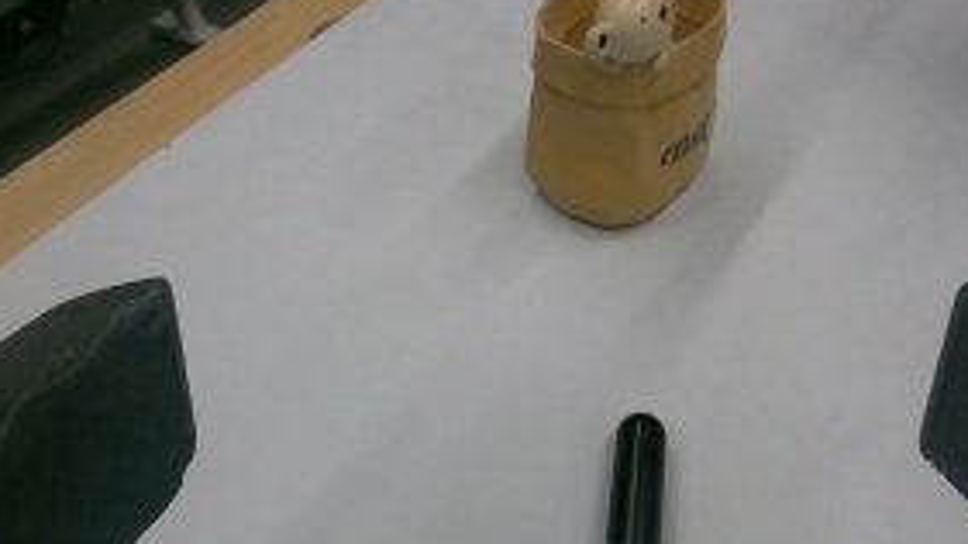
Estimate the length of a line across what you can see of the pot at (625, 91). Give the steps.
Real size: about 7.2 cm
Edge pixels: (531, 86), (713, 101)
Apparent size = sqrt((713 - 531)^2 + (101 - 86)^2) = 183 px
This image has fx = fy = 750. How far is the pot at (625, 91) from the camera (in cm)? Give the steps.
Distance from the camera = focal length * real size / apparent size = 750 * 7.2 / 183 = 29.5 cm
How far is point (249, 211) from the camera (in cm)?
35.9
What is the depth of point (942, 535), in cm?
22.7
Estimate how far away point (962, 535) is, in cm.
22.7
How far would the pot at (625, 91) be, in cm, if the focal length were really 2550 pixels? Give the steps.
Distance from the camera = focal length * real size / apparent size = 2550 * 7.2 / 183 = 100.3 cm
